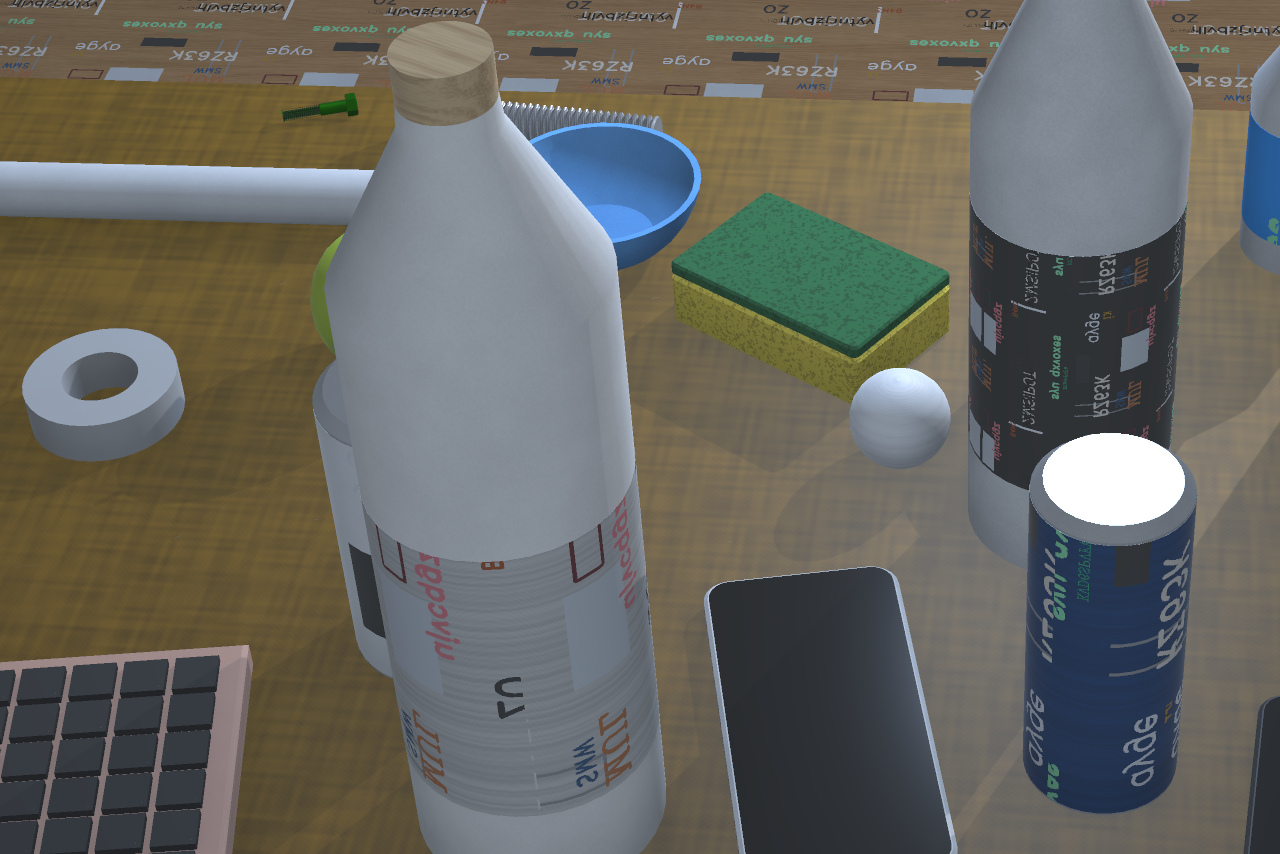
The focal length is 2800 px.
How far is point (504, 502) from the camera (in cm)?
84.1
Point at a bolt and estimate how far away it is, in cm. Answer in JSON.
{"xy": [325, 108], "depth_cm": 132.8}
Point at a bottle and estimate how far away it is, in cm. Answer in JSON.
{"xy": [497, 473], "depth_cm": 83.3}
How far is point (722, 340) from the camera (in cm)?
117.7
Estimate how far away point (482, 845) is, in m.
0.94
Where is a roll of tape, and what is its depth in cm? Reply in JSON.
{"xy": [111, 416], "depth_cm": 114.1}
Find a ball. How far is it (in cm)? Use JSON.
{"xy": [899, 418], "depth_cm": 108.4}
